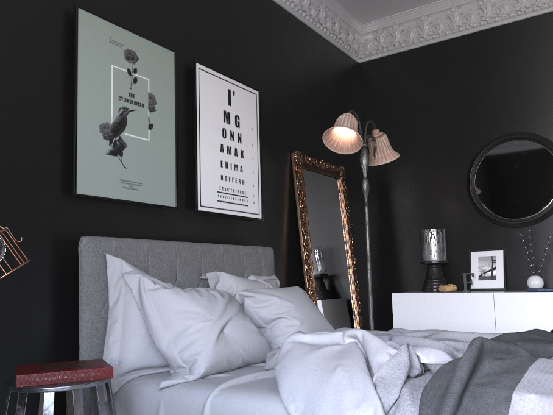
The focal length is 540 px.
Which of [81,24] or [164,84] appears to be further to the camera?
[164,84]

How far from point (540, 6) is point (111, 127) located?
4.33 metres

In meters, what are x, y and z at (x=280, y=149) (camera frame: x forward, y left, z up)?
(4.76, -0.03, 0.51)

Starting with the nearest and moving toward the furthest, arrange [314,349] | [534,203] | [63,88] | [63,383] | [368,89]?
[63,383] → [314,349] → [63,88] → [534,203] → [368,89]

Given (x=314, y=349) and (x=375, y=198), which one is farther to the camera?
(x=375, y=198)

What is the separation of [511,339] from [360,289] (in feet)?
10.8

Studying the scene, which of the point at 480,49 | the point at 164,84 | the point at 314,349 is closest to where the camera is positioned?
the point at 314,349

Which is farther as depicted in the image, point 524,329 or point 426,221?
point 426,221

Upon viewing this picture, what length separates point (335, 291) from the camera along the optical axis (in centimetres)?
507

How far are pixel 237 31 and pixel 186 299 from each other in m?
2.51

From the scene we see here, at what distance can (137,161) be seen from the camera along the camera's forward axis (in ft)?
10.8

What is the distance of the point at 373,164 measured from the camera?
4.87m

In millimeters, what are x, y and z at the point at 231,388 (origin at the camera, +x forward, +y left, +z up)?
(2294, 193, -778)

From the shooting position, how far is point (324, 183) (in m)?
5.29

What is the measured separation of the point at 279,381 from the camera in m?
2.16

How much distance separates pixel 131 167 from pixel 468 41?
4032 mm

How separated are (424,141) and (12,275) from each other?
4445mm

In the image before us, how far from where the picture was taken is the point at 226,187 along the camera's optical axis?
13.1 feet

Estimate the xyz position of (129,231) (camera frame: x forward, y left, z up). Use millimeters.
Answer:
(3244, 888, -147)

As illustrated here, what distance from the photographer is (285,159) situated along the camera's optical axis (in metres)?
4.81

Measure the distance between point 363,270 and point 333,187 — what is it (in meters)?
1.11

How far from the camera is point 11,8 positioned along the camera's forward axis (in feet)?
9.05

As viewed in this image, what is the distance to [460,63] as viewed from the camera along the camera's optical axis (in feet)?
18.7
